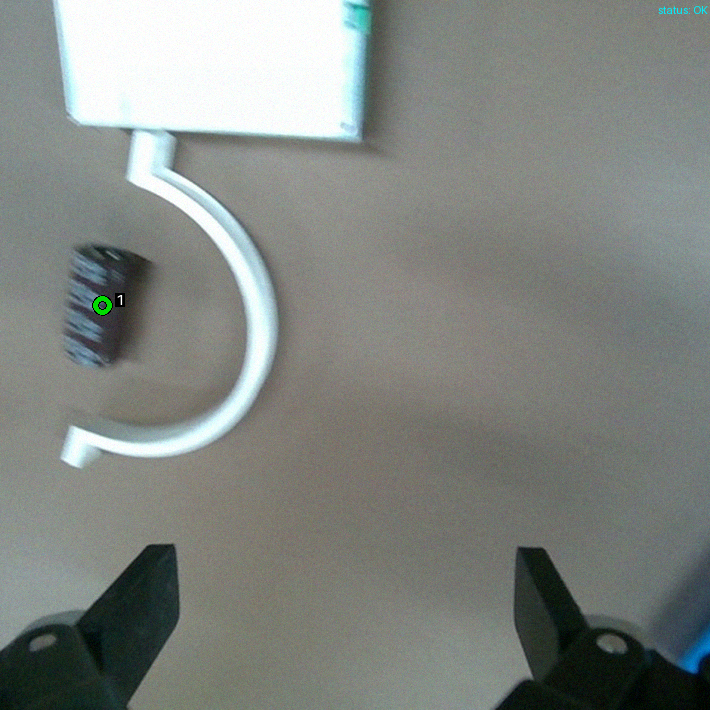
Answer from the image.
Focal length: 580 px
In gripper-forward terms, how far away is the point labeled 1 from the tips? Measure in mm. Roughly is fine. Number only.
141
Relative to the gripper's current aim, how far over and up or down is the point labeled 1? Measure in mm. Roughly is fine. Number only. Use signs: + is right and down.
[-136, -79]
